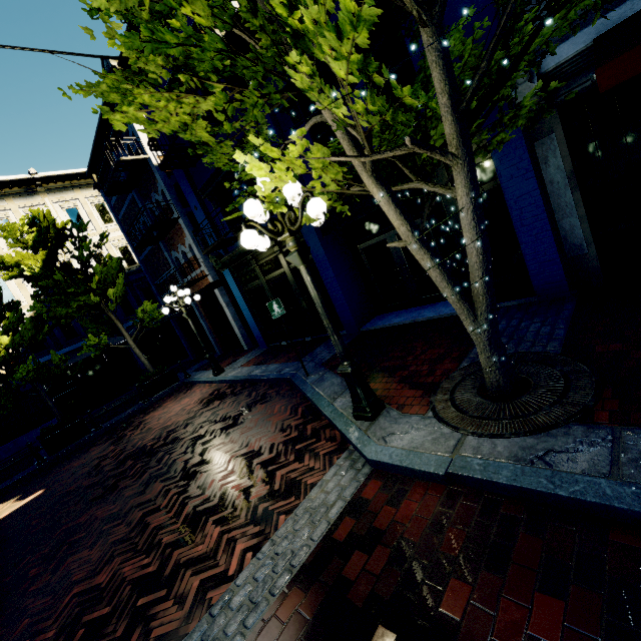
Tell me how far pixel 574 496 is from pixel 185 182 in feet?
44.0

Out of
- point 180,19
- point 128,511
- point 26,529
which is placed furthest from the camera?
point 26,529

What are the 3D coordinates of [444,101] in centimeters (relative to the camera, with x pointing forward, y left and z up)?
(311, -120, 212)

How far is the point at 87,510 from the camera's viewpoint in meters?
6.26

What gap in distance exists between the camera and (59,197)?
1953 centimetres

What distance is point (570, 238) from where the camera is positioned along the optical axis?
559 cm

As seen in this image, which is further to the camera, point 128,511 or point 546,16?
point 128,511

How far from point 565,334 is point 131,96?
644 cm

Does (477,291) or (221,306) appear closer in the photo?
(477,291)

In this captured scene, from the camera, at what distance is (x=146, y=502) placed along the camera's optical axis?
5.54 m

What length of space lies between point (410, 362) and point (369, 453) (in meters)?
2.46

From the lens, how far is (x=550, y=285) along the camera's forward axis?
5754mm

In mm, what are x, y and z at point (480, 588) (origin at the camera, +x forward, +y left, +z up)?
(2258, -1125, -1887)

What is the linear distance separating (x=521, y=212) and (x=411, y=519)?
17.2 feet

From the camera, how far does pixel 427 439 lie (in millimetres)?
3750

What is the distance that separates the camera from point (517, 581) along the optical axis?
220cm

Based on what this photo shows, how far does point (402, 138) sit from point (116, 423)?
44.6ft

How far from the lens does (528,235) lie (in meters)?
5.65

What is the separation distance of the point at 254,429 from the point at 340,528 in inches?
140

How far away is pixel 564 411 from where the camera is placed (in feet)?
10.6

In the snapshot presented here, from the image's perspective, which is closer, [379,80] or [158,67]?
[379,80]

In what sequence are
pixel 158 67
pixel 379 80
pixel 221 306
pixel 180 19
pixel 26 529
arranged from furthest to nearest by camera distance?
pixel 221 306
pixel 26 529
pixel 158 67
pixel 180 19
pixel 379 80

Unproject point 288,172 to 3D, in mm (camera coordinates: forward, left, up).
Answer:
(3770, 371, 1738)
